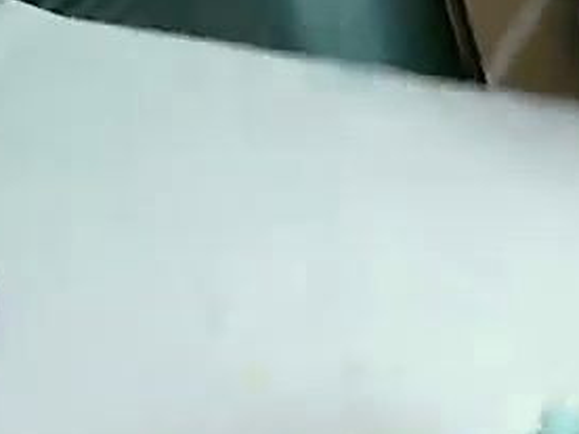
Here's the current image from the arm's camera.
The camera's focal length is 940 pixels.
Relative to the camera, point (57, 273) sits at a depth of 57.1 cm.
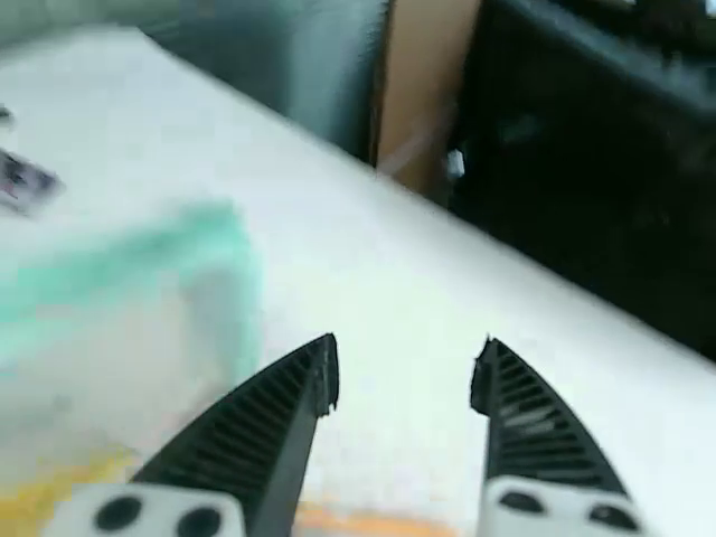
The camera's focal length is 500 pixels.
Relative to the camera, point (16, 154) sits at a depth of 48.6 cm.
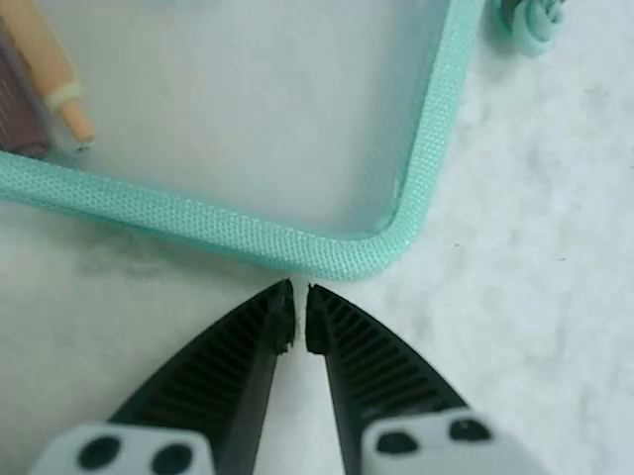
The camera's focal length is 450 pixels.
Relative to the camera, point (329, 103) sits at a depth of 16.4 cm.
